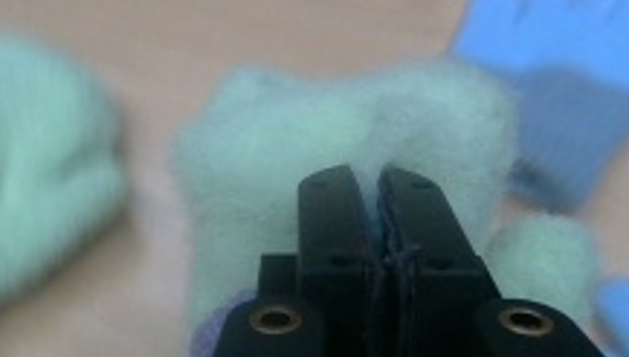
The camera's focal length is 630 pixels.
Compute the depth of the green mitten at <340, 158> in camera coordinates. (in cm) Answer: That's 9.8 cm.
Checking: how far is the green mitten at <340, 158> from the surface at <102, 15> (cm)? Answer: Around 18.6 cm.
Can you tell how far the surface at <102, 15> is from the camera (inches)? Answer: 9.8 in or so.
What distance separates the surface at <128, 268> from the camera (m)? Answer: It's roughly 0.183 m from the lens.
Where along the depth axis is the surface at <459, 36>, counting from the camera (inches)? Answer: Maybe 9.8 in.
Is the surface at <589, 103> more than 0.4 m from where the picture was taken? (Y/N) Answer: N
